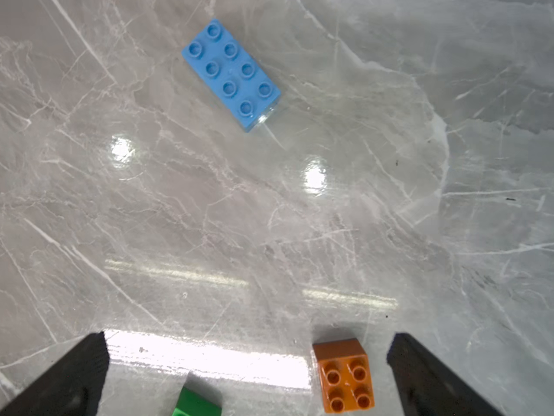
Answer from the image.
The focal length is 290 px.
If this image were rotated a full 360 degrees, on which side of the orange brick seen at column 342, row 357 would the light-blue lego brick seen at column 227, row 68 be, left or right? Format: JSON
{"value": "left"}
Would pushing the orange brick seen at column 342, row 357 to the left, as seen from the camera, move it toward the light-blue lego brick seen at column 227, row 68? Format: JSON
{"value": "yes"}
